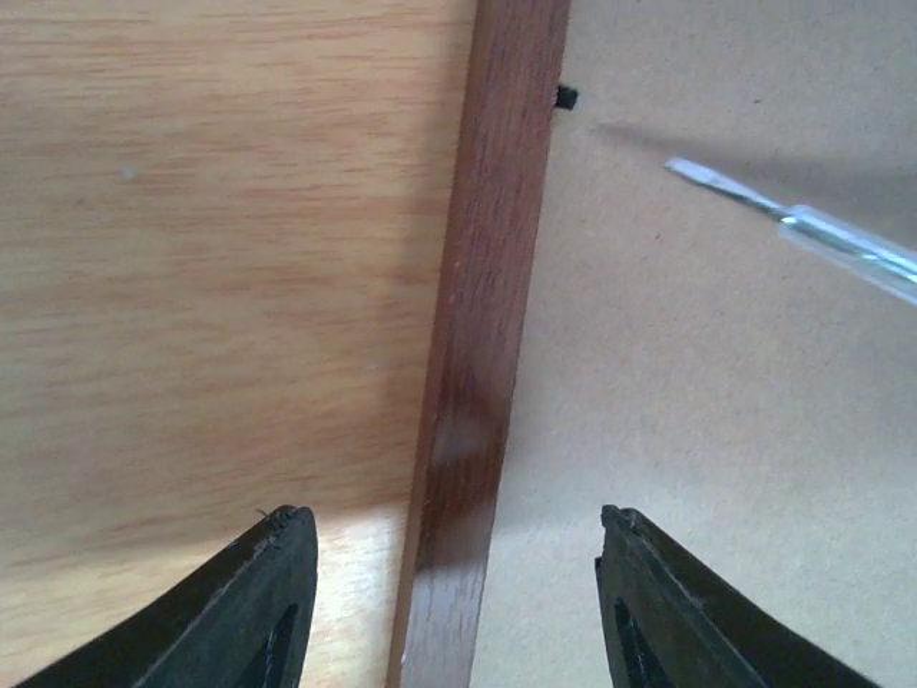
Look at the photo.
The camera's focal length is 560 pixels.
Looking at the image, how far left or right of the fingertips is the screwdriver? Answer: 0.099 metres right.
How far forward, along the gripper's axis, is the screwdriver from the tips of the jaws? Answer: 0.060 metres.
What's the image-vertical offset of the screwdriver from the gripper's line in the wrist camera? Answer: 0.031 metres up.
